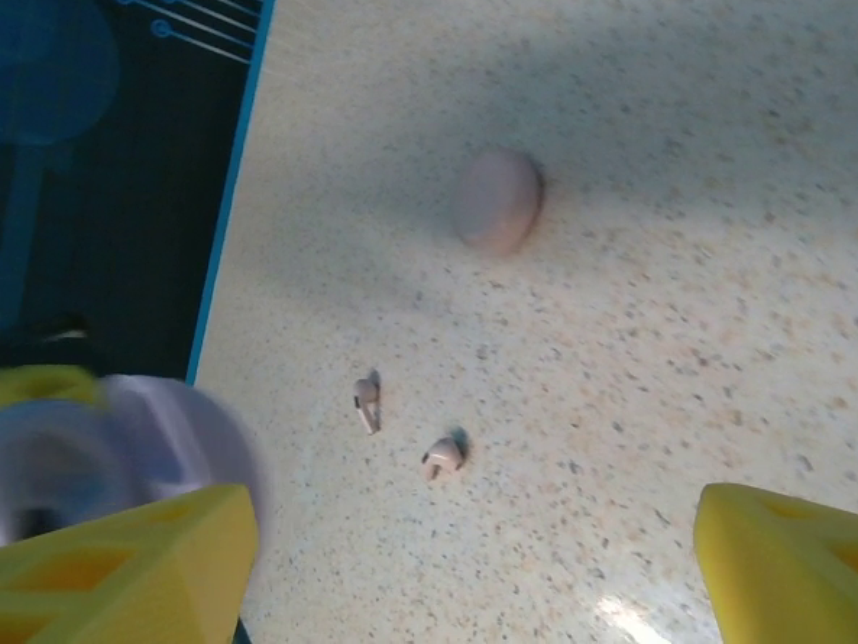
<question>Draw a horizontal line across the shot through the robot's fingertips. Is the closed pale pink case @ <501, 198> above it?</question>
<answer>Yes</answer>
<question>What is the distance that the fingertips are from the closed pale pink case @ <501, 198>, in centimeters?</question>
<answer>Approx. 17.5cm</answer>
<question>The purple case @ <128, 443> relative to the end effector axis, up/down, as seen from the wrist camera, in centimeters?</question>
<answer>0.8cm up</answer>
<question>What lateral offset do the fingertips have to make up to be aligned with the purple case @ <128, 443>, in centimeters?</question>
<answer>5.9cm to the left</answer>
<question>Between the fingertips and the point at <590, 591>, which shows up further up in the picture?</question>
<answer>The fingertips</answer>
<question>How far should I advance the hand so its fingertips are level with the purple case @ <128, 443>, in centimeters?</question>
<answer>Approx. 0.7cm</answer>
